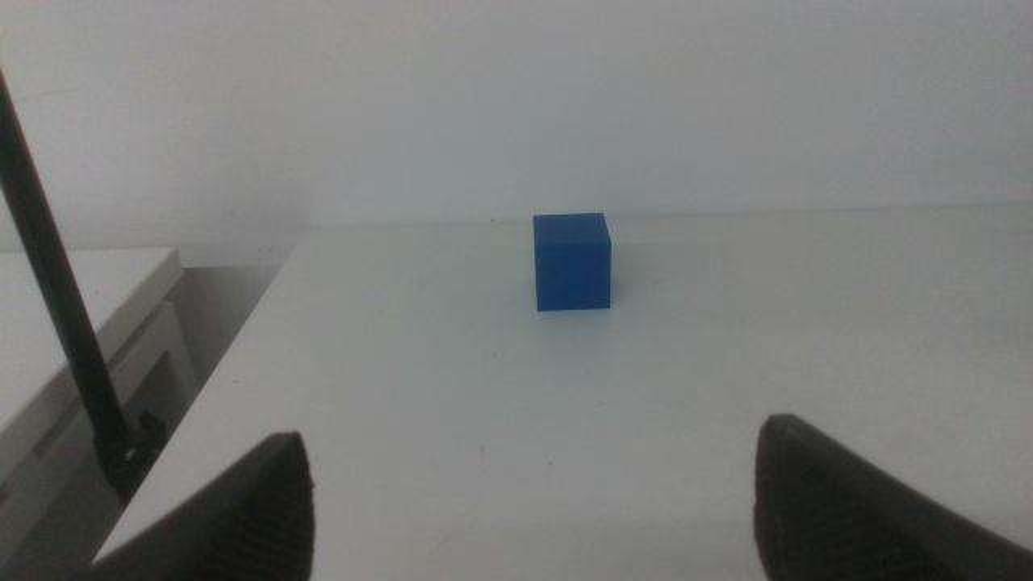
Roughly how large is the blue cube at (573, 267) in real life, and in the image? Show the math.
Physical size: about 6.7 cm
Edge pixels: (571, 215), (575, 309)
Apparent size = sqrt((575 - 571)^2 + (309 - 215)^2) = 94 px
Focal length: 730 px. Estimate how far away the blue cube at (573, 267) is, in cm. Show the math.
Distance from the camera = focal length * physical size / apparent size = 730 * 6.7 / 94 = 52.0 cm
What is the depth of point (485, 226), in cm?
64.9
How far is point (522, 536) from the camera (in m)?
0.326
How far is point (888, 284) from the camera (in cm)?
51.3
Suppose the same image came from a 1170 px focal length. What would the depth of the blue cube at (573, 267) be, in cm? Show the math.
Distance from the camera = focal length * physical size / apparent size = 1170 * 6.7 / 94 = 83.4 cm
